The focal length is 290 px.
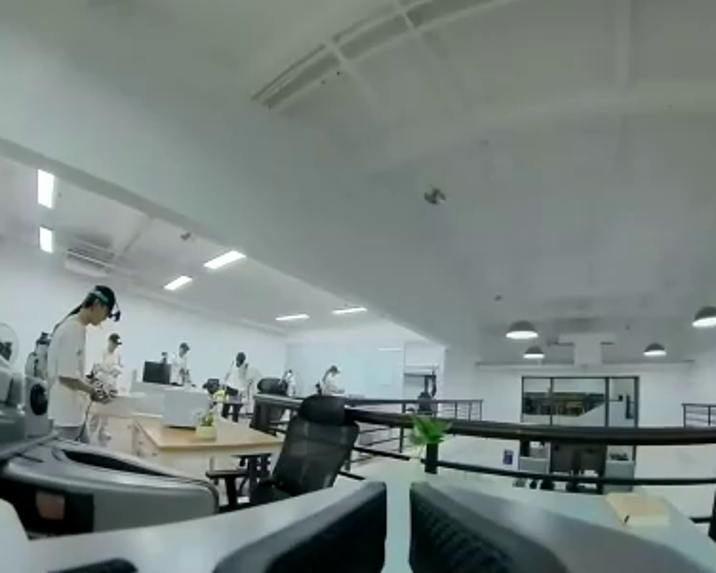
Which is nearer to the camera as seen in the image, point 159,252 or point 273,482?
point 273,482

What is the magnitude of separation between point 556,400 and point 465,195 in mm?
5794

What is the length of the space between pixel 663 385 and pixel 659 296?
8.311 ft

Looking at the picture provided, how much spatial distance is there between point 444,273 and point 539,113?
9.771 ft

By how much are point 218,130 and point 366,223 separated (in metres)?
1.87

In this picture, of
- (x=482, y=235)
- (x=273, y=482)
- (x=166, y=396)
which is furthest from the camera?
(x=482, y=235)

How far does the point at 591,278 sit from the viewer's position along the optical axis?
4168 mm

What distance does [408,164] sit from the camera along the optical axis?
3.15 metres

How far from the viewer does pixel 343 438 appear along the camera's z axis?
1.43 meters

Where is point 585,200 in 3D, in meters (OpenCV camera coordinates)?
(2.740, -1.192, 2.911)

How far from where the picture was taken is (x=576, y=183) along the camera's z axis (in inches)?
108.51

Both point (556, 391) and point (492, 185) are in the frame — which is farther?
point (556, 391)

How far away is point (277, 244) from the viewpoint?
2.73 m

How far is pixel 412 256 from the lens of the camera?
416.5cm

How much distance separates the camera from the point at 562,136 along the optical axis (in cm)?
233.0

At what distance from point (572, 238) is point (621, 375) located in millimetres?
4594

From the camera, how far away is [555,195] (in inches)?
117.71

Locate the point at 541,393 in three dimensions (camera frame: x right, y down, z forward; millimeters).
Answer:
(4607, 2565, 5925)

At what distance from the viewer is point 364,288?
366.8cm

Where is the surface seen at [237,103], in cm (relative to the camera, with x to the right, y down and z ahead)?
(-106.9, -160.9, 233.4)

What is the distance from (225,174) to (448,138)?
2092mm

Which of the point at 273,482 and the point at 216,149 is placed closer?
the point at 273,482

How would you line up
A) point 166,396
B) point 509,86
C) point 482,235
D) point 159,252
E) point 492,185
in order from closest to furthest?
point 166,396
point 509,86
point 492,185
point 482,235
point 159,252
